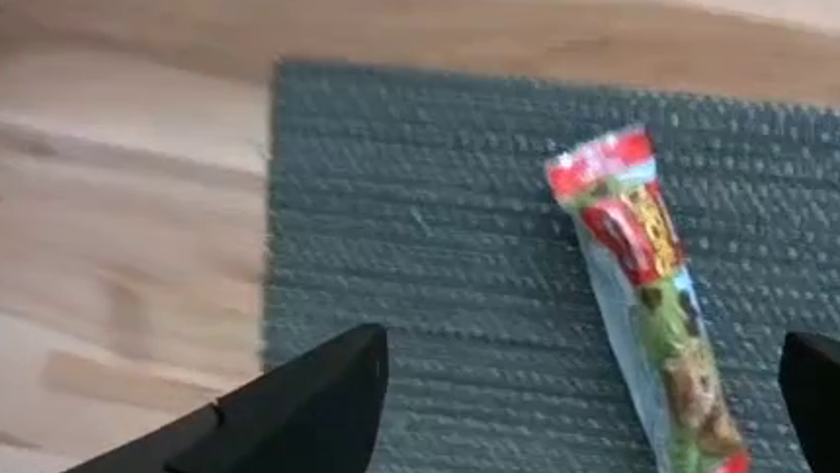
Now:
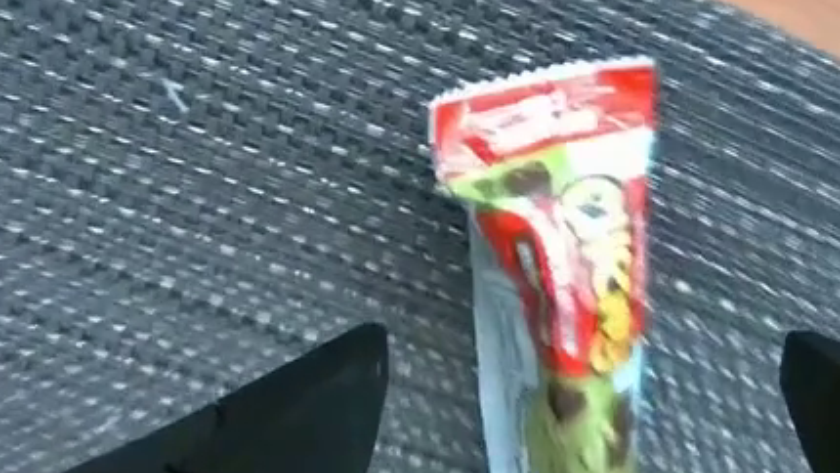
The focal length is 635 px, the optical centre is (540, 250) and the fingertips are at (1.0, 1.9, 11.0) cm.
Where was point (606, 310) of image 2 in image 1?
[658, 245]
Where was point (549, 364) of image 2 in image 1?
[637, 281]
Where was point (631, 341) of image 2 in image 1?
[679, 261]
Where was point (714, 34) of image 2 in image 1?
[670, 107]
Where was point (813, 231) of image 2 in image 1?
[764, 189]
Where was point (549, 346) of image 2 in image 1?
[634, 270]
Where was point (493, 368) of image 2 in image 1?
[610, 311]
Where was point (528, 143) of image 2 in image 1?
[595, 177]
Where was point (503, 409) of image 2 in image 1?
[622, 334]
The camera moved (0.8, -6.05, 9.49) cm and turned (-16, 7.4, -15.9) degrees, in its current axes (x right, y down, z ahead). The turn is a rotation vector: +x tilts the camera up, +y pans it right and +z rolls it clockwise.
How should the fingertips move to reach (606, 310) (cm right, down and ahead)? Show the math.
In image 1: (658, 245)
Lens distortion: small
Corrected for the turn = (658, 245) rotated by (16, -7.4, 15.9) degrees = (600, 89)
Shift in y = 89 - 310 = -221 px
Pixels from centre = 89 - 250 = -161 px
Depth = (focal length * move down - pixels from centre * move ahead) / shift = (635 * (-6.05) - (-161) * 9.49) / (-221) = (-3841.75 - (-1527.89)) / (-221) = -2313.86 / (-221) = 10.5 cm
Right of the camera = (x - centre x) * depth / focal length = (606 - 540) * 10.5 / 635 = 1.1 cm
Down from the camera = (y - centre y) * depth / focal length = (310 - 250) * 10.5 / 635 = 1.0 cm
Offset = (right, down, depth) - fingertips = (1.1, 1.0, 10.5) - (1.0, 1.9, 11.0) = (0.1, -0.9, -0.5) cm
Between the fingers? yes
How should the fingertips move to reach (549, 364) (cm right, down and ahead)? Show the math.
In image 1: (637, 281)
Lens distortion: small
Corrected for the turn = (637, 281) rotated by (16, -7.4, 15.9) degrees = (568, 118)
Shift in y = 118 - 364 = -246 px
Pixels from centre = 118 - 250 = -132 px
Depth = (focal length * move down - pixels from centre * move ahead) / shift = (635 * (-6.05) - (-132) * 9.49) / (-246) = (-3841.75 - (-1252.68)) / (-246) = -2589.07 / (-246) = 10.5 cm
Right of the camera = (x - centre x) * depth / focal length = (549 - 540) * 10.5 / 635 = 0.1 cm
Down from the camera = (y - centre y) * depth / focal length = (364 - 250) * 10.5 / 635 = 1.9 cm
Offset = (right, down, depth) - fingertips = (0.1, 1.9, 10.5) - (1.0, 1.9, 11.0) = (-0.9, 0.0, -0.5) cm
Between the fingers? yes
